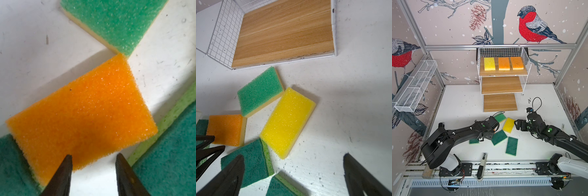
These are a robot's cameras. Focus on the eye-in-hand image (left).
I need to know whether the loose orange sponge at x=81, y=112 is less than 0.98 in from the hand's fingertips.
no
